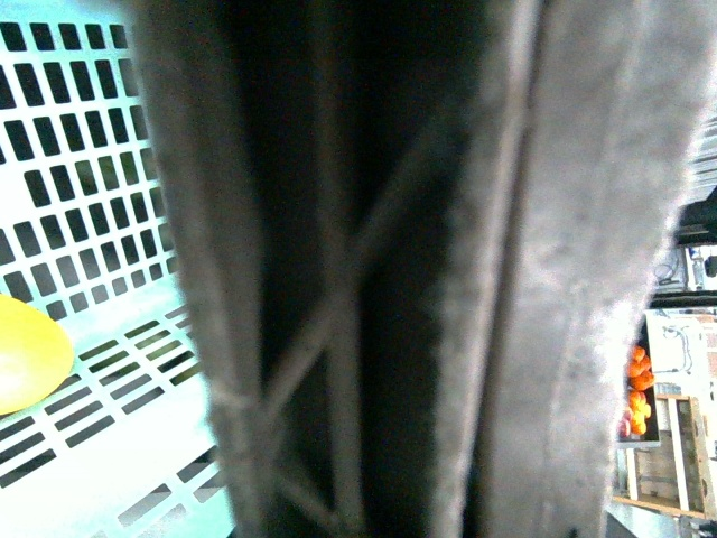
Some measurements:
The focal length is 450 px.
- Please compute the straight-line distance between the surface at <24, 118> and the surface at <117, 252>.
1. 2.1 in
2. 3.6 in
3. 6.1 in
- 2
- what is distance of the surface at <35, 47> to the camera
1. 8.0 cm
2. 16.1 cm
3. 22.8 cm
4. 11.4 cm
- 3
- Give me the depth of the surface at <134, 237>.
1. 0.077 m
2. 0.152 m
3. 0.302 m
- 3
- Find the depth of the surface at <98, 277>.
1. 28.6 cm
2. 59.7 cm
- 1
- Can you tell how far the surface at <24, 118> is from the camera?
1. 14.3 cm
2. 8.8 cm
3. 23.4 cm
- 3
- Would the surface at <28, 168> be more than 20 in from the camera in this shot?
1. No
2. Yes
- 1
